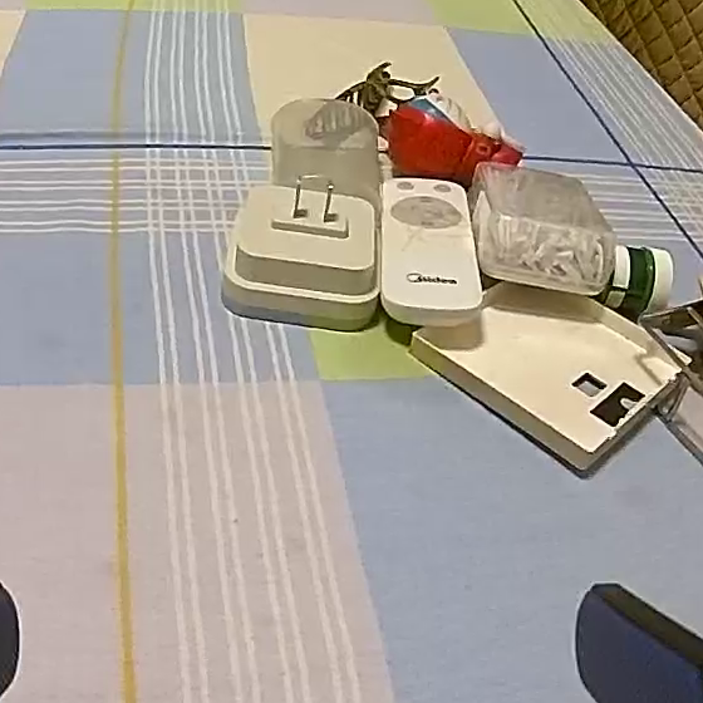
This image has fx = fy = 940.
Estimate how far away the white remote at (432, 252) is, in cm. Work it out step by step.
Physical span: about 4.1 cm
Opposite edges: (381, 252), (475, 252)
Span in pixels = 475 - 381 = 94 px
Depth = focal length * physical span / span in pixels = 940 * 4.1 / 94 = 41.0 cm
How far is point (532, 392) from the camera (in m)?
0.363
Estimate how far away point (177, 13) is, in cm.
59.4
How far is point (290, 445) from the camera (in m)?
0.331
